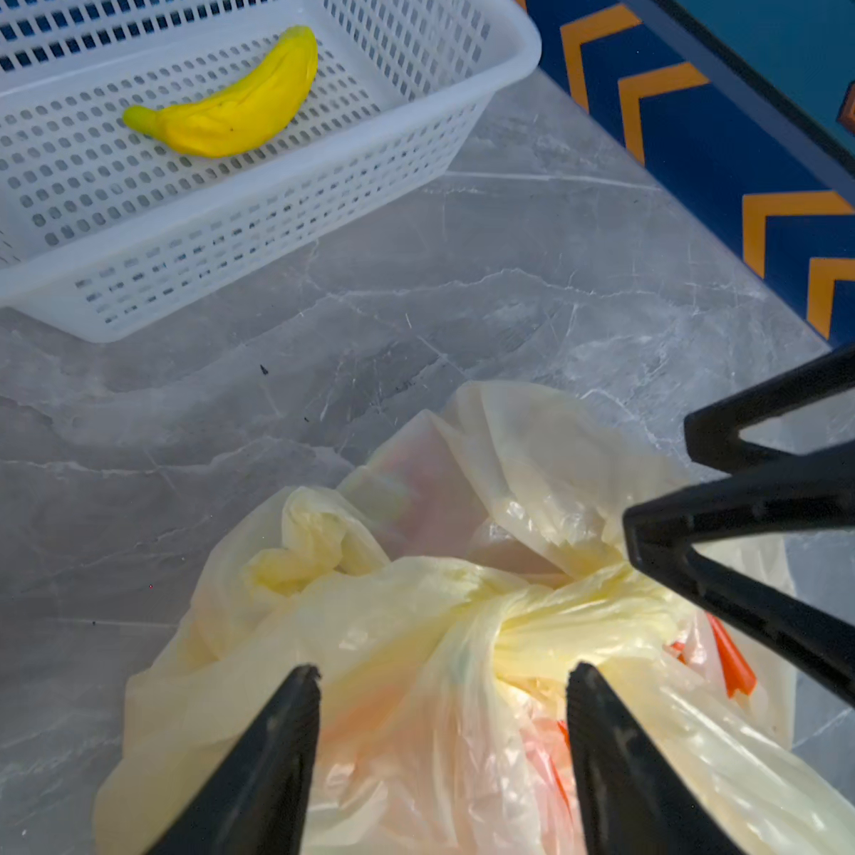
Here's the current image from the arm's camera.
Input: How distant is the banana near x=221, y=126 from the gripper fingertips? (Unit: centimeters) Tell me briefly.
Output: Around 35.3 centimetres to the banana near x=221, y=126.
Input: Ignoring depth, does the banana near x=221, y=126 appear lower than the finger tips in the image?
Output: No.
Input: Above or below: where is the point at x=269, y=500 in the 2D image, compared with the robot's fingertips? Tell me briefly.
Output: The point at x=269, y=500 appears above the robot's fingertips in the 2D image.
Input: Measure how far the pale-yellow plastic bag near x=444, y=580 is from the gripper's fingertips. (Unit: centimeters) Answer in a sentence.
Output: Distance is 4.9 centimetres.
